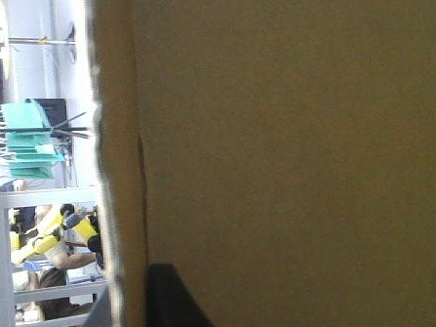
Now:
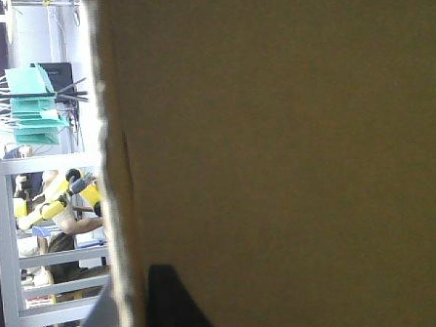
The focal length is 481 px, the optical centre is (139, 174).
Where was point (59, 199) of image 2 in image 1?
[53, 233]
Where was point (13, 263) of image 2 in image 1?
[8, 296]
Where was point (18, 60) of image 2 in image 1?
[13, 95]
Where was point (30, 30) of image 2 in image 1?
[27, 66]
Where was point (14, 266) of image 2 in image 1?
[9, 300]
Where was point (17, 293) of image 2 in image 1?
out of view
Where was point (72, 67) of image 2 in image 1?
[67, 104]
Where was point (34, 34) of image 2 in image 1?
[30, 70]
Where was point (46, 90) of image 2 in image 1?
[42, 125]
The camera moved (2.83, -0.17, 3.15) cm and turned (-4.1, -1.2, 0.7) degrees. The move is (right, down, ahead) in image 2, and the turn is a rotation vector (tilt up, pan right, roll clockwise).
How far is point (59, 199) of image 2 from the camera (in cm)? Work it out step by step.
In image 1: (53, 233)
Lens distortion: small
Without the rotation = (53, 233) rotated by (4.1, 1.2, -0.7) degrees = (64, 199)
Shift in x = 64 - 59 = 5 px, too small to triangulate
Depth: about 458.8 cm
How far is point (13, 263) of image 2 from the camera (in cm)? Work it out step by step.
In image 1: (8, 296)
Lens distortion: small
Without the rotation = (8, 296) rotated by (4.1, 1.2, -0.7) degrees = (22, 261)
Shift in x = 22 - 13 = 9 px, too small to triangulate
Depth: about 200.5 cm
